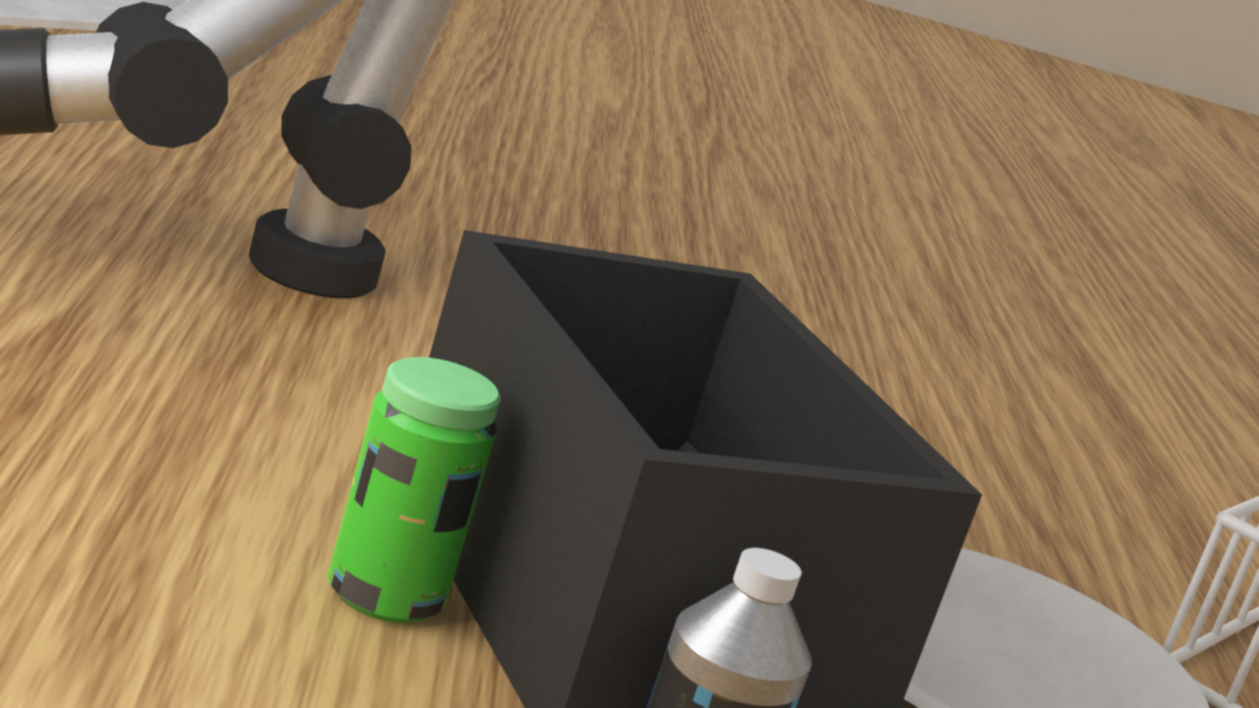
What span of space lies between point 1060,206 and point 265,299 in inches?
53.18

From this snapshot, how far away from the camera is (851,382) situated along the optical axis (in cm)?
119.6

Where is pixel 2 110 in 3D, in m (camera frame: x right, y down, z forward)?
(-0.417, -0.162, 1.377)

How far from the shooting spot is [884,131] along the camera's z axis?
8.889ft

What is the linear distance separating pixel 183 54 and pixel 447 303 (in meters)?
0.275

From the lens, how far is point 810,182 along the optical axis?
7.667 ft

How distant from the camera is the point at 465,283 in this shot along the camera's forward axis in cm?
123.8

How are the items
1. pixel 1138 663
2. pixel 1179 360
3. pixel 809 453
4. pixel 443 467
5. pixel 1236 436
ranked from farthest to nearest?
1. pixel 1179 360
2. pixel 1236 436
3. pixel 1138 663
4. pixel 809 453
5. pixel 443 467

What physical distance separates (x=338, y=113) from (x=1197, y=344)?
1049 millimetres

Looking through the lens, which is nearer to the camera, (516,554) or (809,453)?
(516,554)

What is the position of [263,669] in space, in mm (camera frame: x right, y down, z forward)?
(-186, 160, 1053)

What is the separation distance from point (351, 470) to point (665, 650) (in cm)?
32.0

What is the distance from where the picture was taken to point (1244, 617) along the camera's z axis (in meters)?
1.465

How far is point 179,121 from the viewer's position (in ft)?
4.580

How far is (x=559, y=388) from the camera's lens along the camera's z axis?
1099 mm

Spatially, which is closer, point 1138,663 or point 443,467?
point 443,467

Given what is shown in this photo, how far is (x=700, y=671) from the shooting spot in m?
0.985
